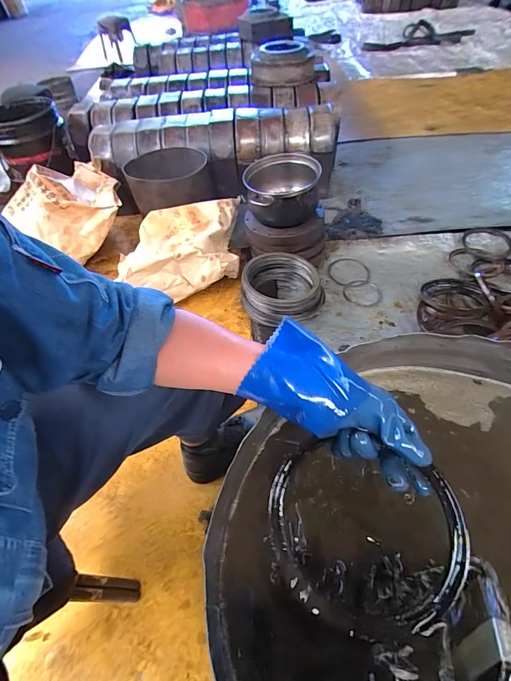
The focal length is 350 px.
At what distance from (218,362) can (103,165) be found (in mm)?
1309

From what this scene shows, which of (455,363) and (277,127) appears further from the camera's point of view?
(277,127)

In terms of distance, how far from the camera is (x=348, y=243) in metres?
1.14

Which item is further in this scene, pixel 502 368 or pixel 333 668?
pixel 502 368

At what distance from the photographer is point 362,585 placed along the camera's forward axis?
389mm

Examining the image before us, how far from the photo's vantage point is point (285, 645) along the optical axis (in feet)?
1.21

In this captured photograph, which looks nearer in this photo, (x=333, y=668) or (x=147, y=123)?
(x=333, y=668)

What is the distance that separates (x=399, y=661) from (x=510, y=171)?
190.6cm

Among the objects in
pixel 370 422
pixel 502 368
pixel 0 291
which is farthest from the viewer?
pixel 502 368

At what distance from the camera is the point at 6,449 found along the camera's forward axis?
0.856 ft

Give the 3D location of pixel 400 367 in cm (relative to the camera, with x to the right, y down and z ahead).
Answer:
(23.2, 4.3, 55.5)

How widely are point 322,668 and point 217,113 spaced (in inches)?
63.13

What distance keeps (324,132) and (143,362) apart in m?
1.24

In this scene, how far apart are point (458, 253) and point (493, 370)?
2.474 ft

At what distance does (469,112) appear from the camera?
2.07m

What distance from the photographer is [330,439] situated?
0.38m

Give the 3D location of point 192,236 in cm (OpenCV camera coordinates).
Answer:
(-18.6, -30.7, 102.0)

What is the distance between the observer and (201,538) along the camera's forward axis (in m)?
0.68

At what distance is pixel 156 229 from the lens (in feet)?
3.38

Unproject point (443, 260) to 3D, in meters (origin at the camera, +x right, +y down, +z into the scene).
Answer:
(0.598, -0.254, 1.102)

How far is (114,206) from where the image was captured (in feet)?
3.72

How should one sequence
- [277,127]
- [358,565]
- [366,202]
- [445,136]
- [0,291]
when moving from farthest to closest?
1. [445,136]
2. [366,202]
3. [277,127]
4. [358,565]
5. [0,291]

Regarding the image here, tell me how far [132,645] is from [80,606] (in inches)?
4.66
